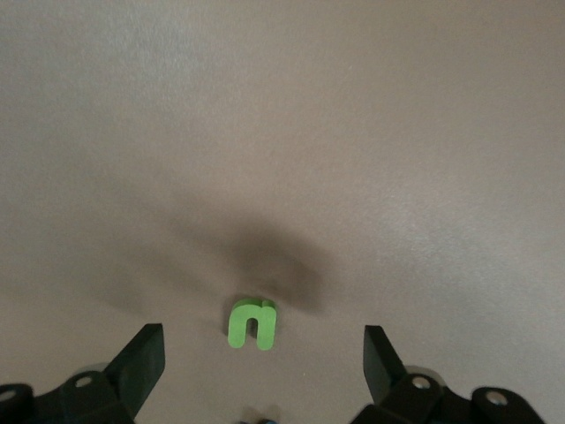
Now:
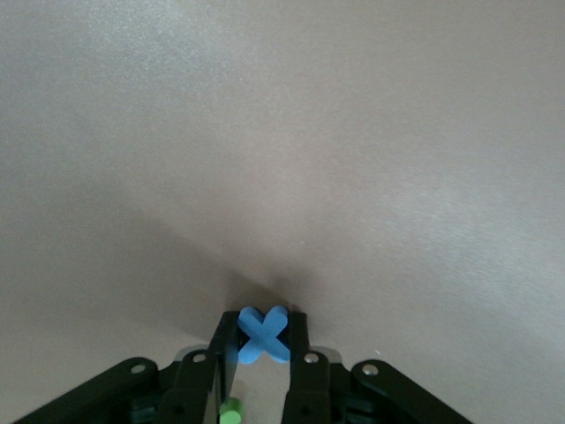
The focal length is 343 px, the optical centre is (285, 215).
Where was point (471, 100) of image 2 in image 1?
[442, 264]
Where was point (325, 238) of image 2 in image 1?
[323, 370]
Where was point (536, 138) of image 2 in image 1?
[493, 291]
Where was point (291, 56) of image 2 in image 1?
[297, 233]
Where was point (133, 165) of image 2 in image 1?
[164, 317]
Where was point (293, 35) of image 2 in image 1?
[298, 216]
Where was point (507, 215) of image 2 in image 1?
[470, 350]
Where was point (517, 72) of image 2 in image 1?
[478, 243]
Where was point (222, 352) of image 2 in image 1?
on the gripper
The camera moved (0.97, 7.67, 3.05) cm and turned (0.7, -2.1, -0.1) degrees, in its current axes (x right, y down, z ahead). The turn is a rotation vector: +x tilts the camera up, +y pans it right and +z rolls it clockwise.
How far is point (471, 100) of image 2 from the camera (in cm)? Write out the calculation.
In image 1: (442, 264)
Lens distortion: small
Without the rotation = (442, 264) rotated by (-0.7, 2.1, 0.1) degrees = (458, 269)
Disparity in y = 269 − 100 = 169 px
Pixels from centre = 269 − 215 = 54 px
Depth = (focal length × move down − pixels from centre × move ahead) ÷ disparity = (343 × 7.67 − 54 × 3.05) ÷ 169 = (2630.81 − 164.7) ÷ 169 = 2466.11 ÷ 169 = 14.6 cm
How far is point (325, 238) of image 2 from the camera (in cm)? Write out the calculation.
In image 1: (323, 370)
Lens distortion: small
Without the rotation = (323, 370) rotated by (-0.7, 2.1, 0.1) degrees = (336, 376)
Disparity in y = 376 − 238 = 138 px
Pixels from centre = 376 − 215 = 161 px
Depth = (focal length × move down − pixels from centre × move ahead) ÷ disparity = (343 × 7.67 − 161 × 3.05) ÷ 138 = (2630.81 − 491.05) ÷ 138 = 2139.76 ÷ 138 = 15.5 cm
